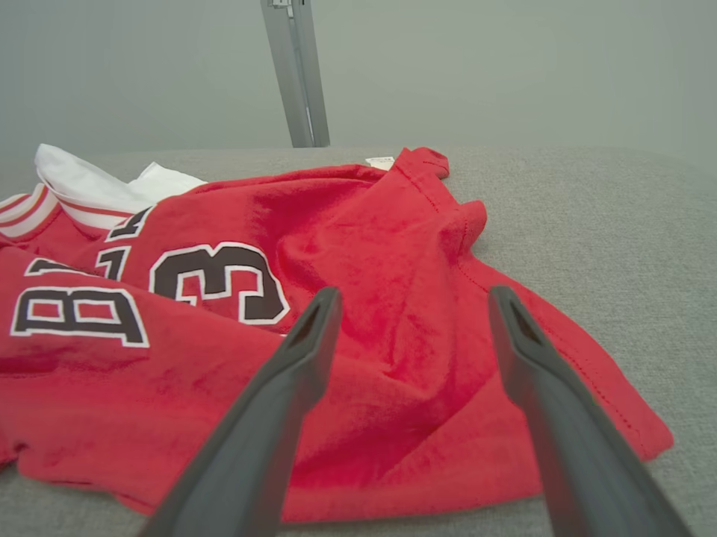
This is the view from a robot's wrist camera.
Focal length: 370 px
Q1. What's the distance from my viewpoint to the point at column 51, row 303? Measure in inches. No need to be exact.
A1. about 7 inches

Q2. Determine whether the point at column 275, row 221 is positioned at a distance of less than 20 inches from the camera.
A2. yes

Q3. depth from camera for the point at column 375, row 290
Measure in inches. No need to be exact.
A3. about 8 inches

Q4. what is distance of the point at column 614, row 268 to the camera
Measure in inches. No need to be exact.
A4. about 8 inches

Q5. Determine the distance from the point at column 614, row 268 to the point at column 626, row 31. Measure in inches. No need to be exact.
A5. about 22 inches

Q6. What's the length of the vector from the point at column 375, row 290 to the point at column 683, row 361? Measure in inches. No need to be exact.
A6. about 6 inches

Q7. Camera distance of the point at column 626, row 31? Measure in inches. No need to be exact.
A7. about 21 inches

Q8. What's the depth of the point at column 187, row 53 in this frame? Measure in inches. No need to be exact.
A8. about 25 inches

